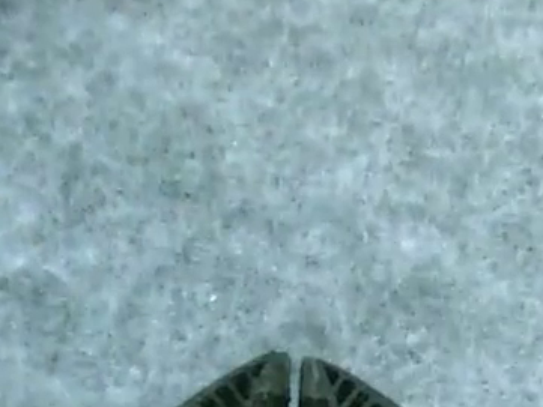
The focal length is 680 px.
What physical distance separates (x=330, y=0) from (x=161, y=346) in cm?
8.3

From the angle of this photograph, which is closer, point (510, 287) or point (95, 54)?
point (510, 287)

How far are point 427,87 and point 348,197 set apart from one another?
0.029 metres

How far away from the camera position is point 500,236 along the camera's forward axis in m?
0.136

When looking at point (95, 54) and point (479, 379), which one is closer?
point (479, 379)

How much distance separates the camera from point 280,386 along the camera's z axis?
113mm

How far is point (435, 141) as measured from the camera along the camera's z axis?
0.141 metres

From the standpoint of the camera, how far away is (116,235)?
14.7cm

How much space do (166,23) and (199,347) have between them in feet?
0.234

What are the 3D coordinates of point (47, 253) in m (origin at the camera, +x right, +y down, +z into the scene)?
(-0.047, 0.011, 0.149)

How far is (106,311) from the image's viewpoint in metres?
0.144

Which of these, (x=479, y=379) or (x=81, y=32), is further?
(x=81, y=32)

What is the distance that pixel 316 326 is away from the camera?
0.137m

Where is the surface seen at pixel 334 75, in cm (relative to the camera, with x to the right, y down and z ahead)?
(1.4, -2.8, 14.8)

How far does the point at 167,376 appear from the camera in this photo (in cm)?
14.0

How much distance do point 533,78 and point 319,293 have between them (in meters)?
0.064

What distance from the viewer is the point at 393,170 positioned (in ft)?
0.464

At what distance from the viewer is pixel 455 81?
0.144 m

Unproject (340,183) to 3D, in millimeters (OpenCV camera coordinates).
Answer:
(15, -4, 143)

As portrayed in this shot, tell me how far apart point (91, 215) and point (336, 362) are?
0.199 ft
